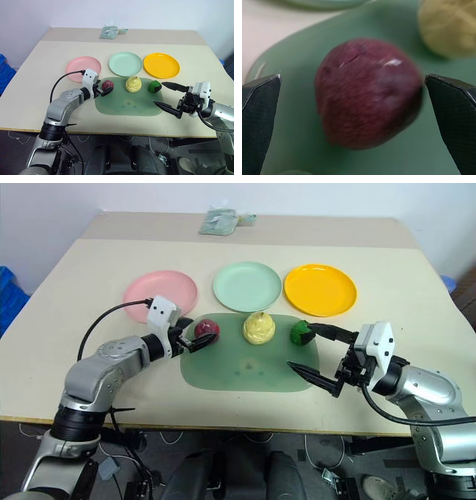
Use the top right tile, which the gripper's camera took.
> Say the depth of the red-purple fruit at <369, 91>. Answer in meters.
0.088 meters
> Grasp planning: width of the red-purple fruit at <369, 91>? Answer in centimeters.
5.2 centimeters
